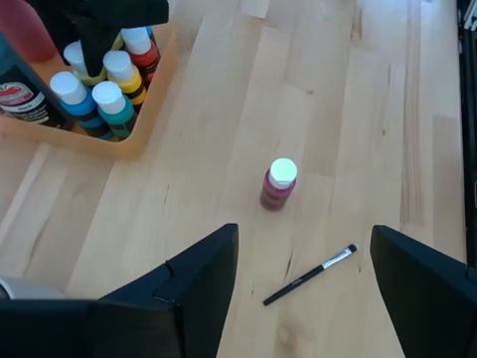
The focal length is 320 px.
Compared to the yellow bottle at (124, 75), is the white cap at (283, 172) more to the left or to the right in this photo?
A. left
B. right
B
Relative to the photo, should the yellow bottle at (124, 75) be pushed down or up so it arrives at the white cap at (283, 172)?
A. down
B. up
A
